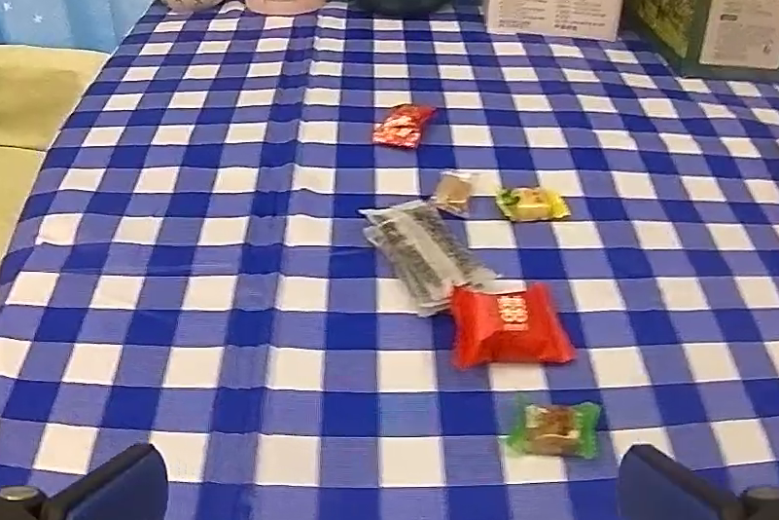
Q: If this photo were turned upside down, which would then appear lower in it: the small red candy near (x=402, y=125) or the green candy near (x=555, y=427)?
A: the small red candy
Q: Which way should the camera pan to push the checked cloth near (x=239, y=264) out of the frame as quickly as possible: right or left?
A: right
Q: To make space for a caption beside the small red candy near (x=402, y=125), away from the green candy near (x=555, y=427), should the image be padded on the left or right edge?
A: left
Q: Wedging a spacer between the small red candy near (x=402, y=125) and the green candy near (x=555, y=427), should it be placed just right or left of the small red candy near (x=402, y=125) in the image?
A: right
